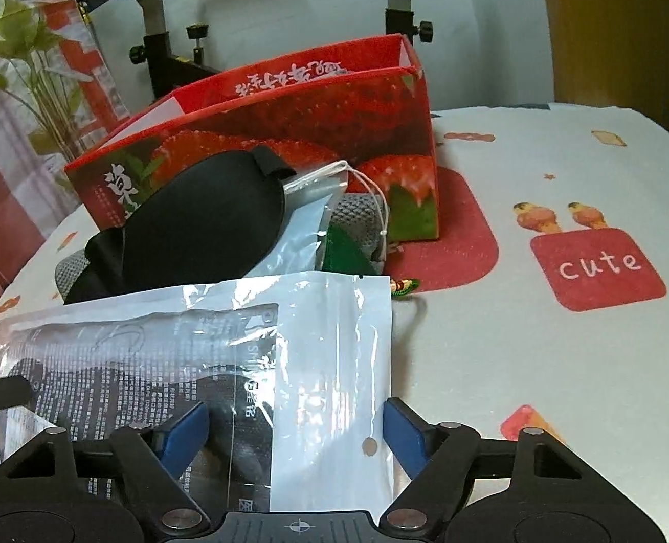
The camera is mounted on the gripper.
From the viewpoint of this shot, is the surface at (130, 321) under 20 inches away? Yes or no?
Yes
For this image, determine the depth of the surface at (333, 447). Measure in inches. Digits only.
5.1
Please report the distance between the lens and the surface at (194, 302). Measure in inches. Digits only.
7.1
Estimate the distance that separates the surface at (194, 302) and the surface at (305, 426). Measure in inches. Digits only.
3.4
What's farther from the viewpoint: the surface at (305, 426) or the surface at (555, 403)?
surface at (555, 403)
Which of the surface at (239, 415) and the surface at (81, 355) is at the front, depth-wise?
surface at (239, 415)
